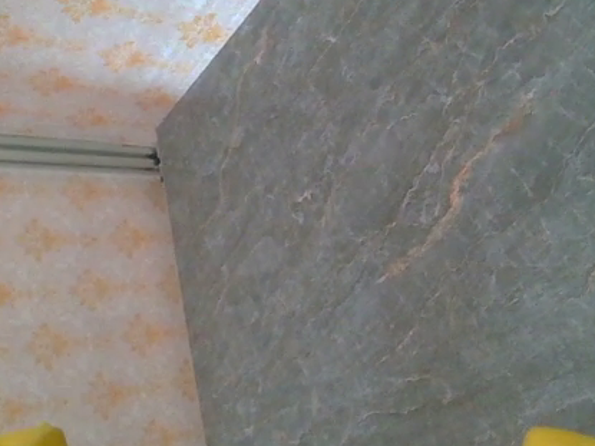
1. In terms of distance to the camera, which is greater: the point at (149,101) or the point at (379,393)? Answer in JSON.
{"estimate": "point at (149,101)"}
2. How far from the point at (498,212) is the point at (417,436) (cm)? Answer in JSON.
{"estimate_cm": 17.8}
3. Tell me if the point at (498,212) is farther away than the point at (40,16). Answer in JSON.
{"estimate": false}
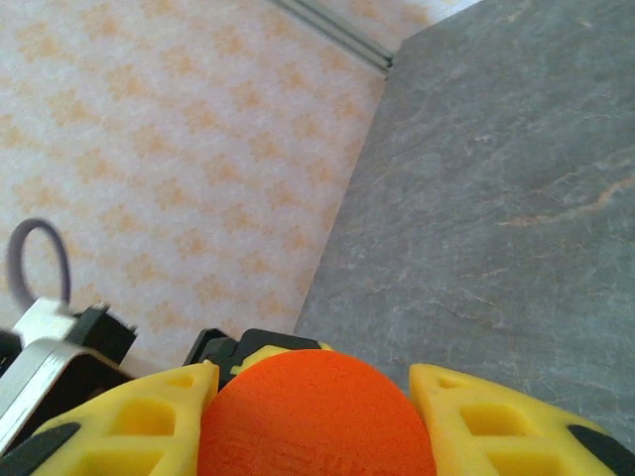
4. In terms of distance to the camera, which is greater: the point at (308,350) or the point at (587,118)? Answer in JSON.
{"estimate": "point at (587,118)"}
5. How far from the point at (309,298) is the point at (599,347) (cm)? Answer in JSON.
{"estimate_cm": 48.1}
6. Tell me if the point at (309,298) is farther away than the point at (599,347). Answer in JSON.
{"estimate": true}
